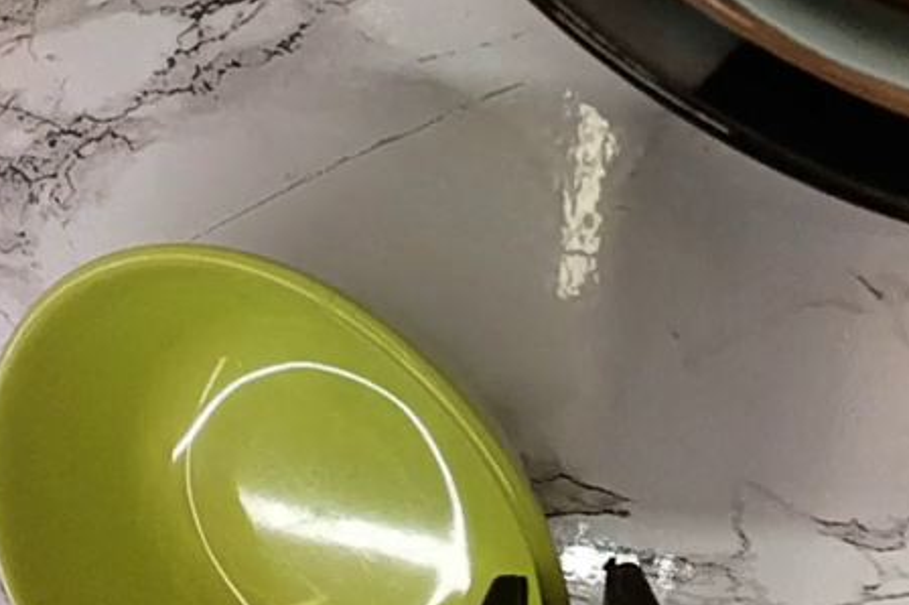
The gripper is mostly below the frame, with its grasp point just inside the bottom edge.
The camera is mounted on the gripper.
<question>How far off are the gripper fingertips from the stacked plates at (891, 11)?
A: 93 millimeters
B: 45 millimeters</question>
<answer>A</answer>
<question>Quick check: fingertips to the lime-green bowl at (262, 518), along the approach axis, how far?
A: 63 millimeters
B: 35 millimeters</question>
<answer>B</answer>
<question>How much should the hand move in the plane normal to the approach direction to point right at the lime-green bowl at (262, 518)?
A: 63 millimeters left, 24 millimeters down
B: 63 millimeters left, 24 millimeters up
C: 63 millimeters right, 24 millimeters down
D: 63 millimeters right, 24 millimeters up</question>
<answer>A</answer>
